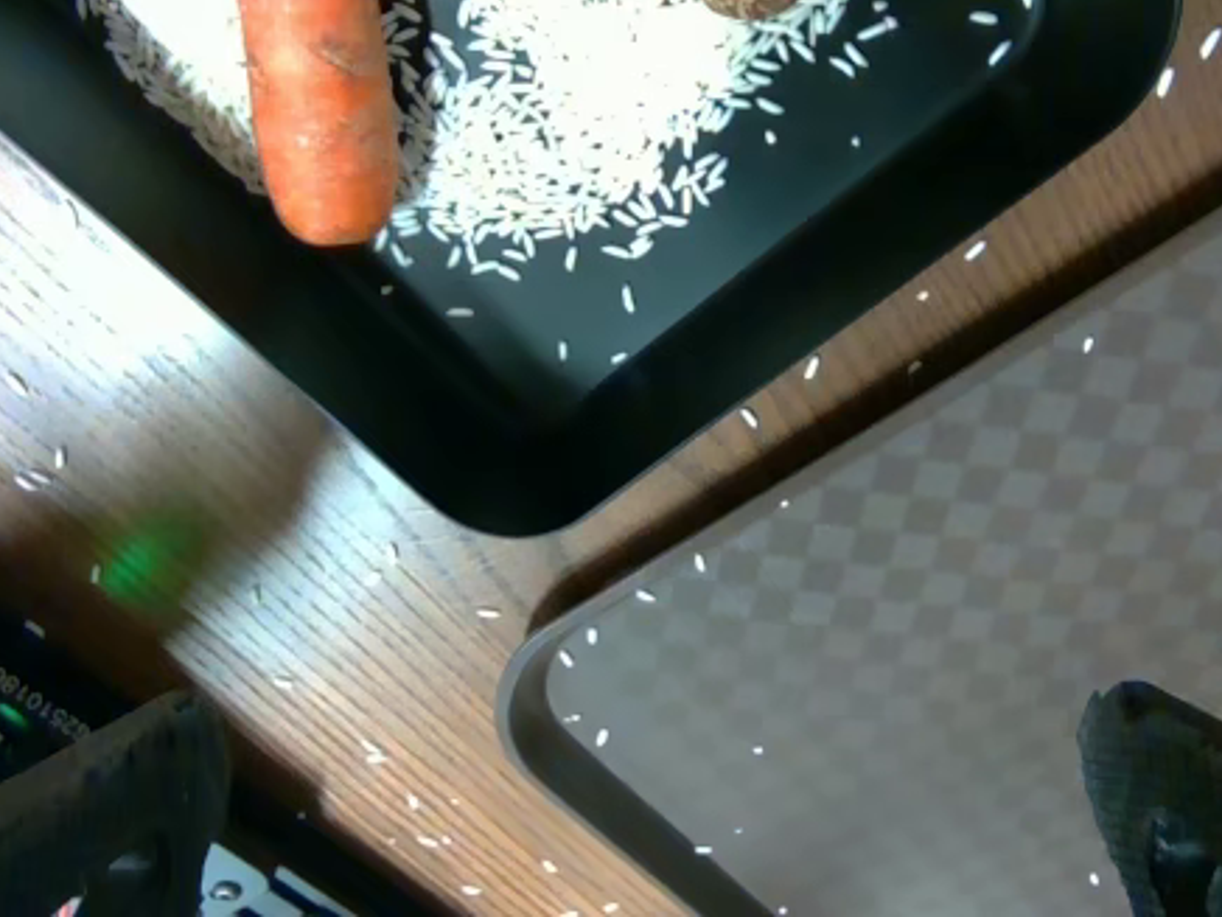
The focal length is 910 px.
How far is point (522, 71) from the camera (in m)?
0.20
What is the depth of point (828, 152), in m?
0.21
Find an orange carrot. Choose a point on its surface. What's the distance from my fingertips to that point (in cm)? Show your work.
Where the fingertips would meet: at (647, 737), depth ≈ 9.5 cm
Orange carrot: at (318, 51), depth ≈ 17.5 cm
Forward = object depth − fingertip depth = 17.5 − 9.5 = 8.0 cm
Right of the fingertips ≈ -6.5 cm
Down from the fingertips ≈ -10.4 cm
Distance = √(forward² + right² + down²) = √(8.0² + (-6.5)² + (-10.4)²) = 14.6 cm
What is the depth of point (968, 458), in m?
0.25
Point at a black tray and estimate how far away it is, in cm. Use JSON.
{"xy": [517, 430], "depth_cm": 24.2}
